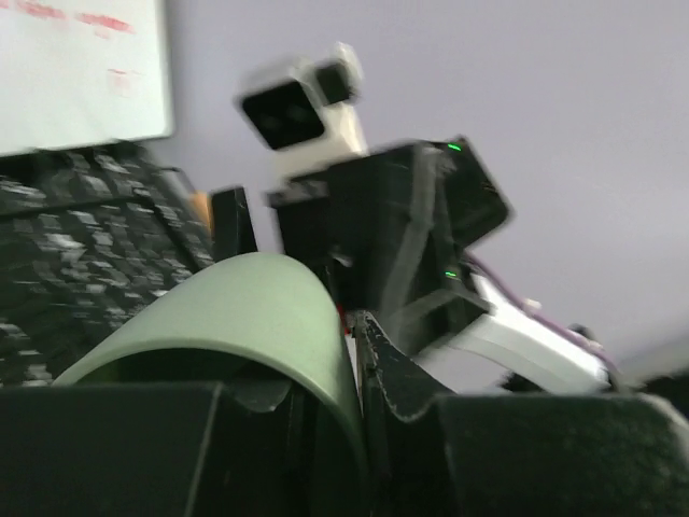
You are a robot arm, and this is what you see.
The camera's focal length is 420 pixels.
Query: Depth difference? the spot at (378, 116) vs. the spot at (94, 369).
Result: 618 millimeters.
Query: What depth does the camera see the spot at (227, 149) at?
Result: 793 millimeters.
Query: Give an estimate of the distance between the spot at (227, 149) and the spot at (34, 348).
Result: 489 millimeters.
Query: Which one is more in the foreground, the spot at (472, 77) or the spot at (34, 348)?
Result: The spot at (34, 348).
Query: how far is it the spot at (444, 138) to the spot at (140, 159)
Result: 508 millimeters.
